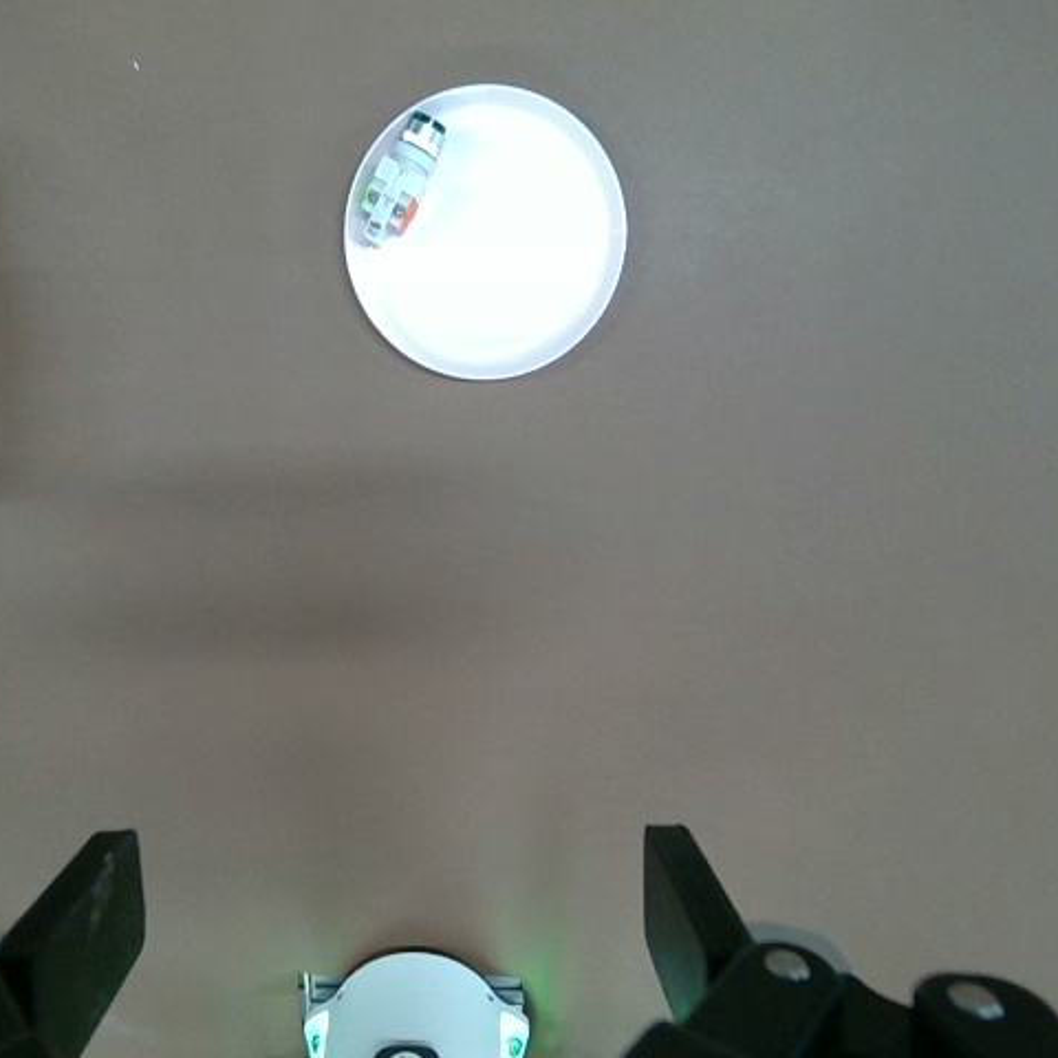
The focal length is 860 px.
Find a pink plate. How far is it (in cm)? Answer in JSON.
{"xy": [510, 243], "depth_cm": 56.6}
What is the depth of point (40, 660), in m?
0.649
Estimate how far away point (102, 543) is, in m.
0.626
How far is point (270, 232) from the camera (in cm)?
57.2
